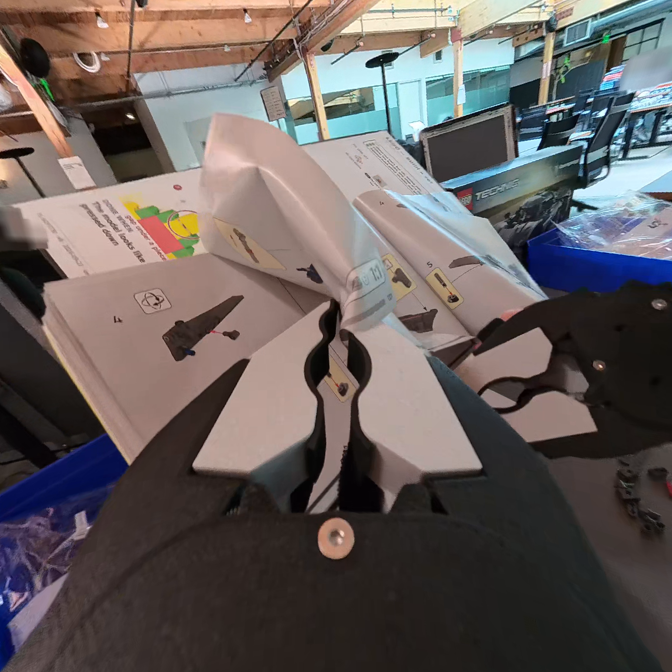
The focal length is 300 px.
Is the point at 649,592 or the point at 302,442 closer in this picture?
the point at 302,442

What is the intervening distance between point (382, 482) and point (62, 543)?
0.451m

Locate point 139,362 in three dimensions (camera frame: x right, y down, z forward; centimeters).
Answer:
(-10.7, 1.4, 16.3)

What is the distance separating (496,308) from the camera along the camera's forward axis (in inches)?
9.99

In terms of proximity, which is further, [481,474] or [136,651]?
[481,474]

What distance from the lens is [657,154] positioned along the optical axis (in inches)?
164.38

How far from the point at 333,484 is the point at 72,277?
203 mm

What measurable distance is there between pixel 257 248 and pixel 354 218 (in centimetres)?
6.6

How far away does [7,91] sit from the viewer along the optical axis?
155.67 inches

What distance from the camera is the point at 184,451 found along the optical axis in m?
0.068

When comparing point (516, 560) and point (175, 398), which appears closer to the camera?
point (516, 560)

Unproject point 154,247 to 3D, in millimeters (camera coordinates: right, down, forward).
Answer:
(-132, -65, 217)

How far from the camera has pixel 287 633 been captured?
4.0cm

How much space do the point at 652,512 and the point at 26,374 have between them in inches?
30.32

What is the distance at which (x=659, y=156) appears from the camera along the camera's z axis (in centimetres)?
404.2

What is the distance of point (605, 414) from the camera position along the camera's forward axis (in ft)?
0.521

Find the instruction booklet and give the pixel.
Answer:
(145,323)

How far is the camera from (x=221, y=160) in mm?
129
